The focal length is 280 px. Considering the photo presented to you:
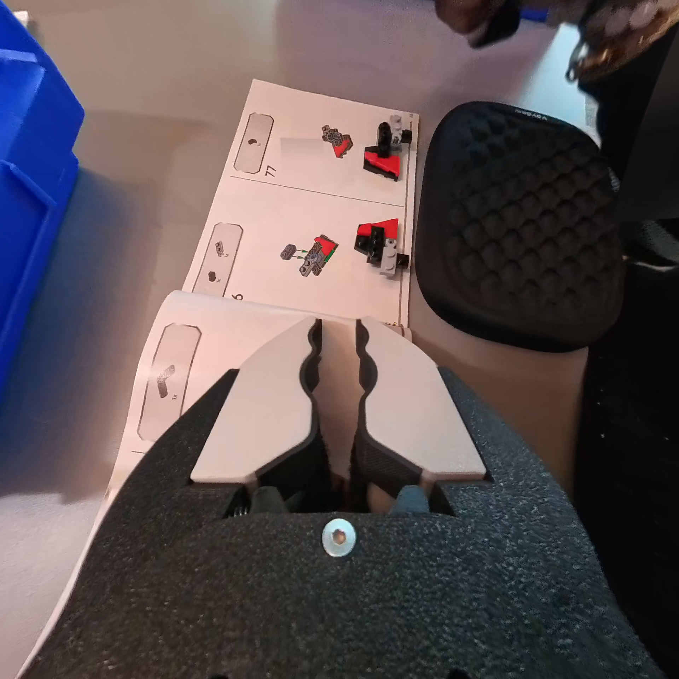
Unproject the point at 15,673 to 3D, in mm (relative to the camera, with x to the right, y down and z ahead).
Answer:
(-119, 122, 104)

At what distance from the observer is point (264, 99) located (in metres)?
0.208

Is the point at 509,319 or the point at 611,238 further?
the point at 611,238

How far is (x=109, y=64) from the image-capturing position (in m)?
0.204

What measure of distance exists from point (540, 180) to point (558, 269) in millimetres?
66

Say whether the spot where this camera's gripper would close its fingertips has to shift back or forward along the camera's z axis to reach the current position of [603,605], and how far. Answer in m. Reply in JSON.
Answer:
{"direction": "back", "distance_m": 0.100}

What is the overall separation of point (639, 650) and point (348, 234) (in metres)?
0.181

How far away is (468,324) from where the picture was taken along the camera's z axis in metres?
0.161

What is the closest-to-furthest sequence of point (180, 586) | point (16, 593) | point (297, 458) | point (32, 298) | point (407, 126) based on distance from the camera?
point (180, 586), point (297, 458), point (16, 593), point (32, 298), point (407, 126)

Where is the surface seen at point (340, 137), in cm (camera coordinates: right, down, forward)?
(0.1, -14.4, 20.4)

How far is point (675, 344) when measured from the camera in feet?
0.467

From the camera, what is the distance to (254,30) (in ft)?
0.759

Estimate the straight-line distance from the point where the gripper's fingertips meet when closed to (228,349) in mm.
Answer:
55

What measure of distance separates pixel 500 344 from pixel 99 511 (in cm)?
21.4

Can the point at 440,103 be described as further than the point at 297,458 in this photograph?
Yes

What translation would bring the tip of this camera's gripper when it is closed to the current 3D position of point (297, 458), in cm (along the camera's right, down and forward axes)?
(-1.0, 3.8, -7.5)

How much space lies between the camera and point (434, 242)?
6.56 inches

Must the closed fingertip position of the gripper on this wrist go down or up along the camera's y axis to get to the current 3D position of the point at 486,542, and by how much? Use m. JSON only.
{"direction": "down", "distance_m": 0.043}

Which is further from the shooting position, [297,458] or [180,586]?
[297,458]

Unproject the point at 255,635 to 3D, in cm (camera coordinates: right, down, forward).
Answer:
(-1.2, 4.1, 4.0)

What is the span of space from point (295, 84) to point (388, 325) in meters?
0.205

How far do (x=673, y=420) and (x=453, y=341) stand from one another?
0.331 ft

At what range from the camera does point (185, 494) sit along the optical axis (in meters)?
0.060

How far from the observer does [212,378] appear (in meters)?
0.133

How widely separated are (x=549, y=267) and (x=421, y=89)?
0.181m

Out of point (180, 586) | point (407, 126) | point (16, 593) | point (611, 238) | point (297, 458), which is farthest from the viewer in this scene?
point (407, 126)

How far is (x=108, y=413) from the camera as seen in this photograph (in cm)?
13.5
